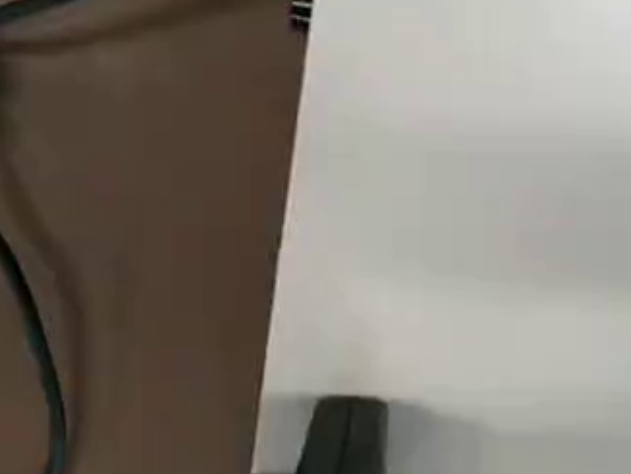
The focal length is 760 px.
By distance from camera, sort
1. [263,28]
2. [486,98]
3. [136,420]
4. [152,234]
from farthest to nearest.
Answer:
1. [136,420]
2. [152,234]
3. [263,28]
4. [486,98]

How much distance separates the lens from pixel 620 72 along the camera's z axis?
13.4 centimetres

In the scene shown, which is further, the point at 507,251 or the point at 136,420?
the point at 136,420

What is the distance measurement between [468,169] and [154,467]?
0.315 metres

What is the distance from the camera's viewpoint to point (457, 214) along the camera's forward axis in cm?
14.4

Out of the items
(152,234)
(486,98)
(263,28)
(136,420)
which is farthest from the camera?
(136,420)

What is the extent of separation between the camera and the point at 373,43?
0.138 m

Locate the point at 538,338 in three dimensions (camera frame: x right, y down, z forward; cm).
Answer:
(4.5, 2.0, 14.8)

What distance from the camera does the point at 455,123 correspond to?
14.0 centimetres

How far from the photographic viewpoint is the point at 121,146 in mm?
366

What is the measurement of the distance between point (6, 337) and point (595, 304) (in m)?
0.326

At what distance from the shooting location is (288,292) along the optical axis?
0.151 metres

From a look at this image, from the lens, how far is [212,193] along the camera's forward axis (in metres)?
0.367

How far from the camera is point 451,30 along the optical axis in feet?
0.446

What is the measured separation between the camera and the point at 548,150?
139mm

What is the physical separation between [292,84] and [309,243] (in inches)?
8.47

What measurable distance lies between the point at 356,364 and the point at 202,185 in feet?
0.747

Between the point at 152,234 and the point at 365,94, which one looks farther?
the point at 152,234

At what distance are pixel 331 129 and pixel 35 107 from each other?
0.863 ft

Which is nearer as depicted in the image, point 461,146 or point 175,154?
point 461,146

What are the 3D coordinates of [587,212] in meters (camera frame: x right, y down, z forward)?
(0.053, -0.005, 0.141)

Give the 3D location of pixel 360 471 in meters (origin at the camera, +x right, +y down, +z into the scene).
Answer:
(0.007, 0.037, 0.122)
